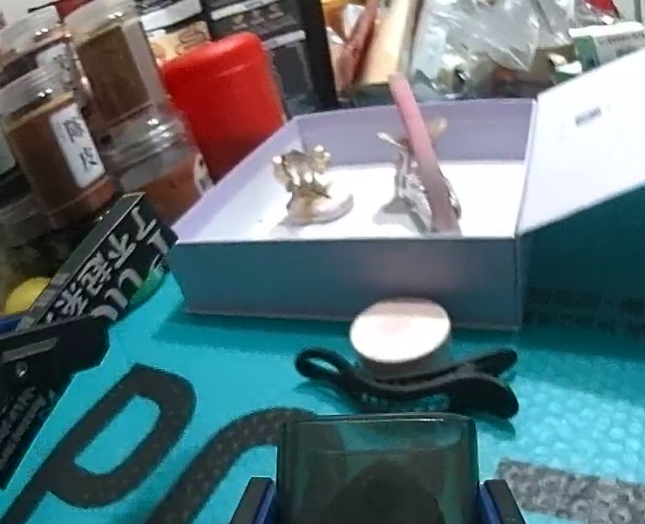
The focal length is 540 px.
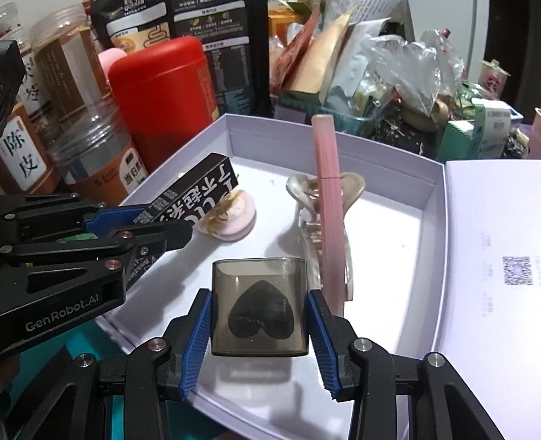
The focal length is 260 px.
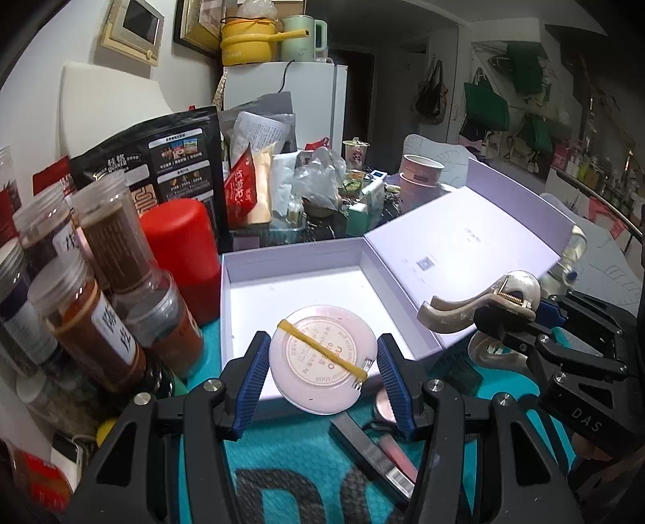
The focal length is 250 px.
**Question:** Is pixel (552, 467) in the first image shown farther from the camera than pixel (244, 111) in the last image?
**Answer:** nope

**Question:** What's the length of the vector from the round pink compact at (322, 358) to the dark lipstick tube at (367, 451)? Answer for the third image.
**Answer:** roughly 14 cm

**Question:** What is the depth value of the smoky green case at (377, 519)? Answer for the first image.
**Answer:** roughly 9 cm

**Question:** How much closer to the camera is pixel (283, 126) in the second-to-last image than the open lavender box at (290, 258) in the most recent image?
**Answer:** 14 cm

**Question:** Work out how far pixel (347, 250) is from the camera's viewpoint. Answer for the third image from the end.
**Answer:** roughly 28 cm

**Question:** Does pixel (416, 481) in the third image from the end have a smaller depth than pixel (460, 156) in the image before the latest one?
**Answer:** yep

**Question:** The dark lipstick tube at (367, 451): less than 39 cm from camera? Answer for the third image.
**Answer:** yep

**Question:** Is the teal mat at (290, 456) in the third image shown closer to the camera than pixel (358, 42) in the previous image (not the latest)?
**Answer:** yep

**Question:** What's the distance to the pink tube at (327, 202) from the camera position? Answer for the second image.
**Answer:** roughly 15 cm

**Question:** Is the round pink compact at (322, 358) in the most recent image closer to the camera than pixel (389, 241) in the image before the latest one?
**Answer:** yep

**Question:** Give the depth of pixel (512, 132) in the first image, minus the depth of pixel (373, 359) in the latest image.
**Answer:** 31 cm

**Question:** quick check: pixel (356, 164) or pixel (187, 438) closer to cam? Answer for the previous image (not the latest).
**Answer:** pixel (187, 438)

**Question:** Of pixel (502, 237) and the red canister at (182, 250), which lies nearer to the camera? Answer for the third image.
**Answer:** the red canister at (182, 250)

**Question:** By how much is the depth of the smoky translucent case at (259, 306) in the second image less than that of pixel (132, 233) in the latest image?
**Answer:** 7 cm

